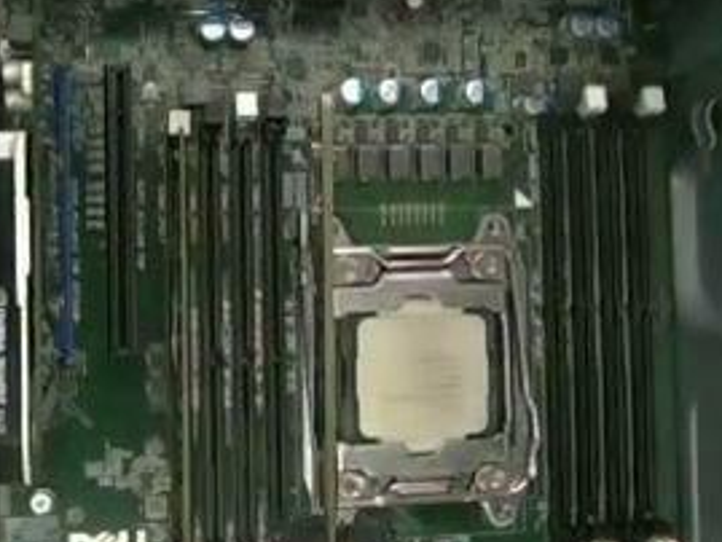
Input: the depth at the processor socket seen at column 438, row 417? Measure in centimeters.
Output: 34.3 centimeters
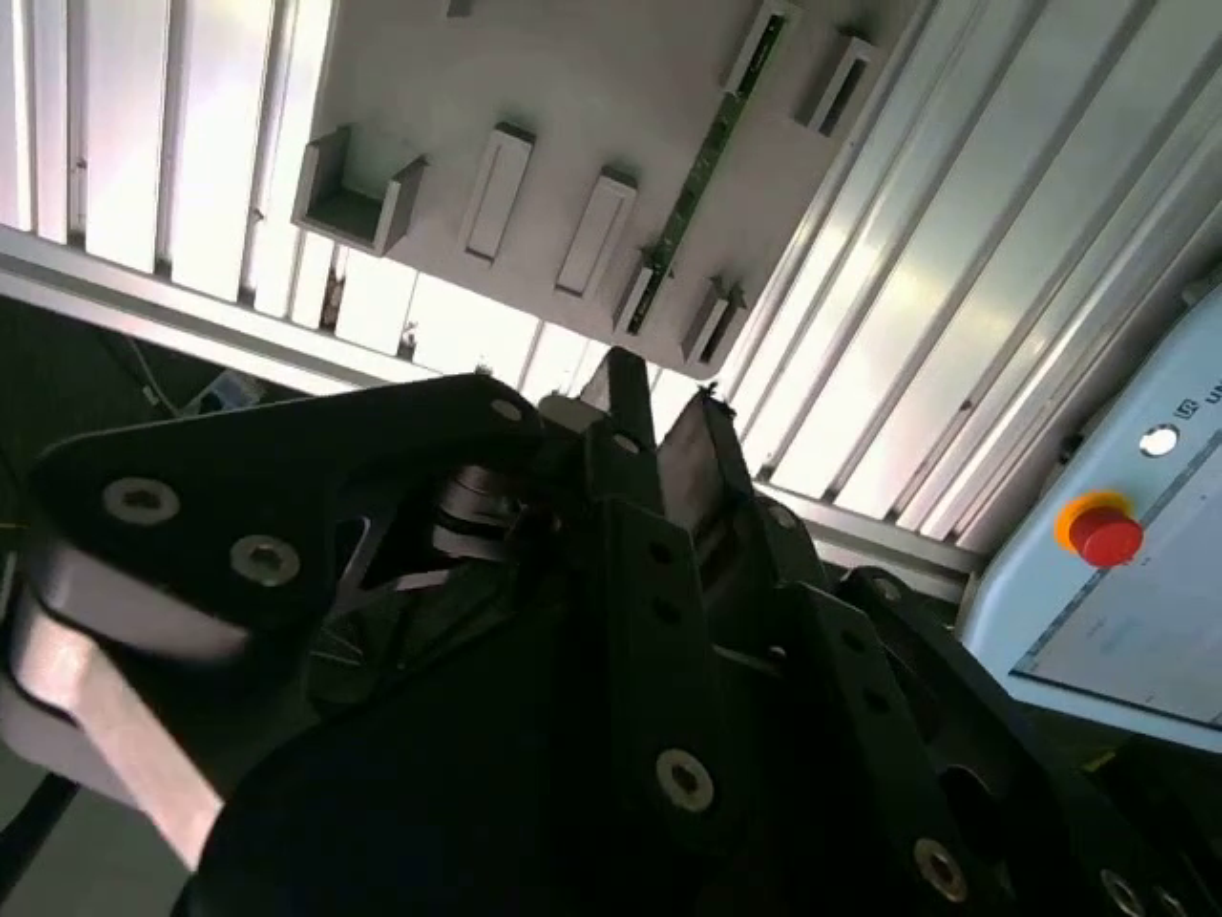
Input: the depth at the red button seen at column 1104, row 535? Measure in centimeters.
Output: 35.4 centimeters
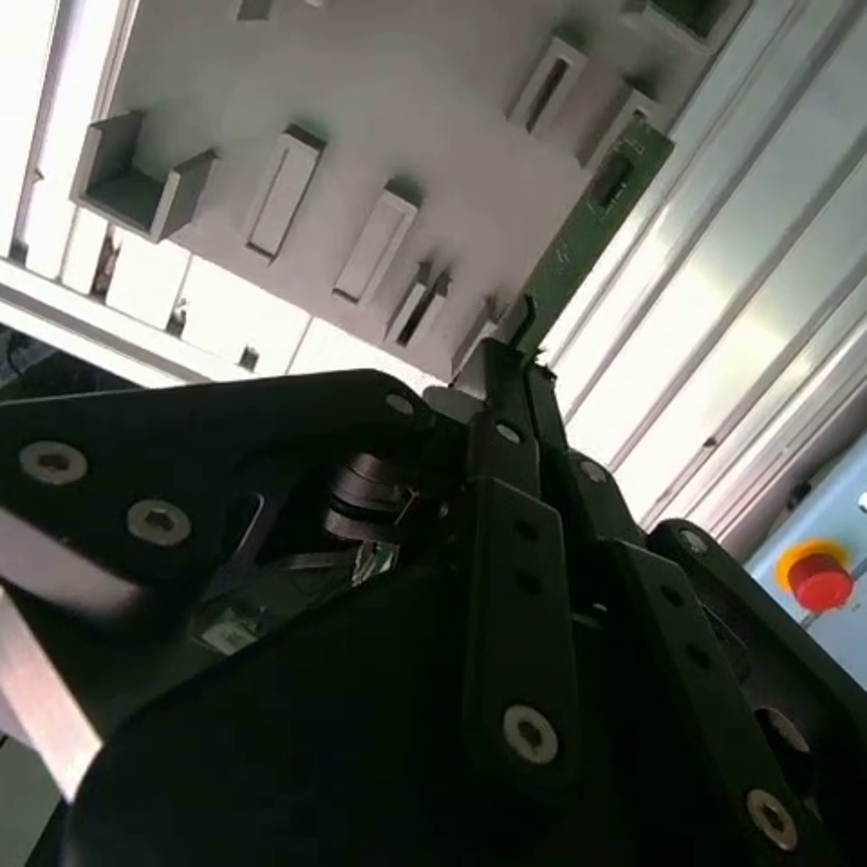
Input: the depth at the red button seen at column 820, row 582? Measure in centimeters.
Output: 36.0 centimeters
